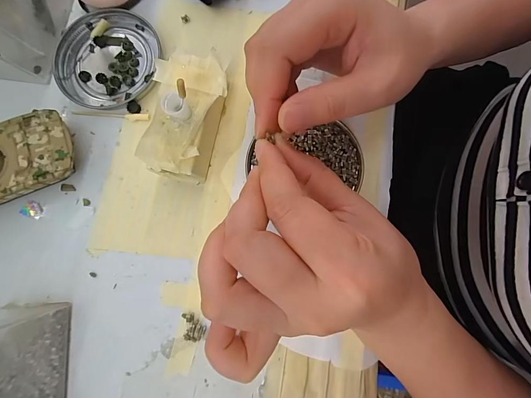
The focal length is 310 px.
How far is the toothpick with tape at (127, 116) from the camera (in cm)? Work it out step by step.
Opposite edges: (72, 114), (150, 117)
Actual size ≈ 5.7 cm
Size in pixels = sqrt((150 - 72)^2 + (117 - 114)^2) = 78 px
Depth = focal length * actual size / size in pixels = 310 * 5.7 / 78 = 22.7 cm
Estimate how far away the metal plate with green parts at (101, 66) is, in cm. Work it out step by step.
Opposite edges: (54, 58), (162, 58)
Actual size ≈ 8.2 cm
Size in pixels = 162 - 54 = 108 px
Depth = focal length * actual size / size in pixels = 310 * 8.2 / 108 = 23.5 cm
